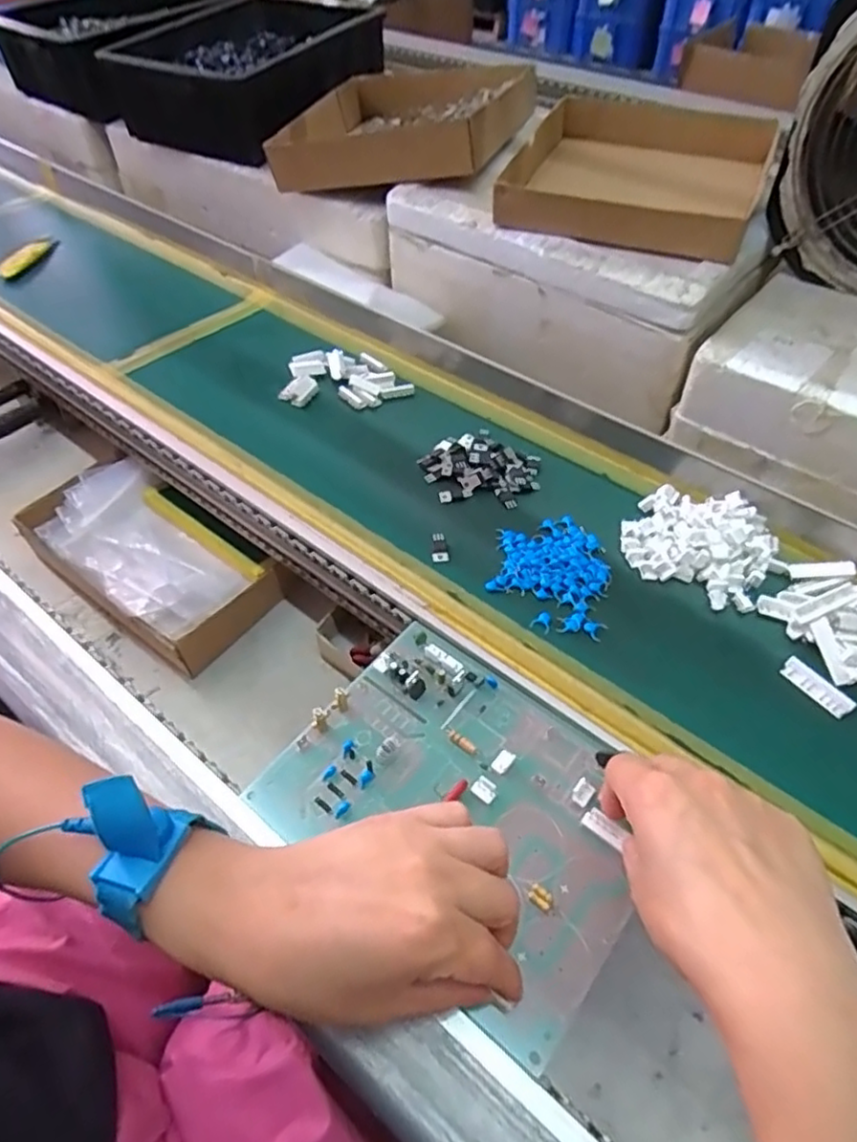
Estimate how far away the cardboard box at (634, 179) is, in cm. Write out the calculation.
Endpoints: (511, 160), (761, 196)
True size ≈ 22.3 cm
Apparent size = √((761 − 511)² + (196 − 160)²) = 253 px
Focal length ≈ 660 px
Depth = focal length × true size / apparent size = 660 × 22.3 / 253 = 58.2 cm
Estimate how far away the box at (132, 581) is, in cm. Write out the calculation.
Endpoints: (54, 488), (246, 633)
True size ≈ 20.4 cm
Apparent size = √((246 − 54)² + (633 − 488)²) = 241 px
Depth = focal length × true size / apparent size = 660 × 20.4 / 241 = 55.9 cm
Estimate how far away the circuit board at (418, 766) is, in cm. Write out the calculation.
Endpoints: (317, 714), (595, 978)
True size ≈ 19.9 cm
Apparent size = √((595 − 317)² + (978 − 714)²) = 383 px
Depth = focal length × true size / apparent size = 660 × 19.9 / 383 = 34.3 cm
